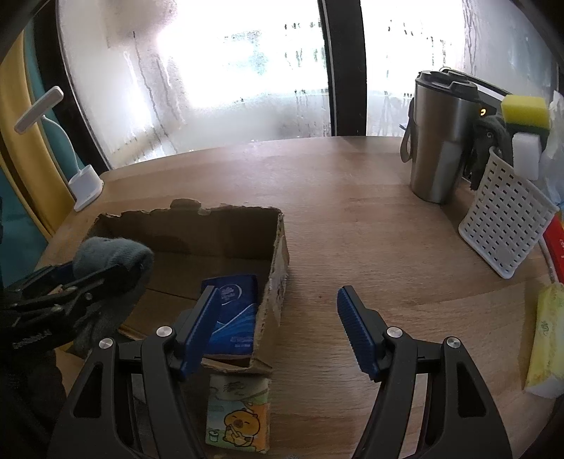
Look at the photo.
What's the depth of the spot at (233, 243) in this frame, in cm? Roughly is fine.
Depth: 21 cm.
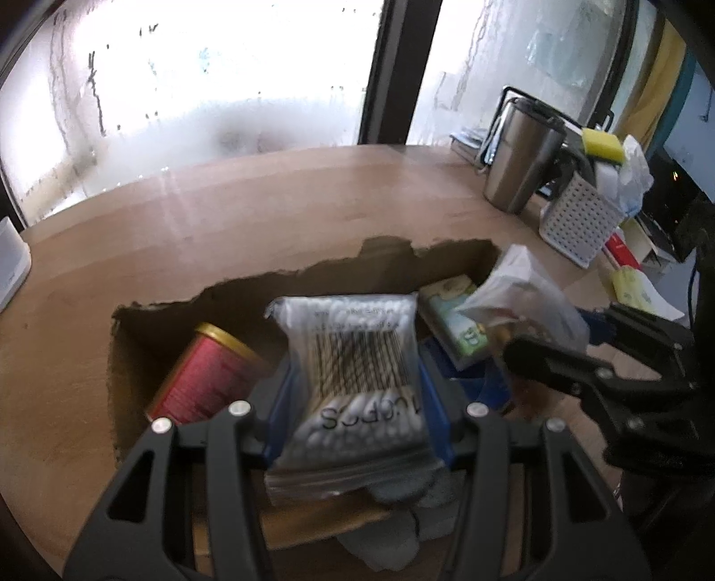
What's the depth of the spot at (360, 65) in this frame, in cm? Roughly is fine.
Depth: 35 cm.
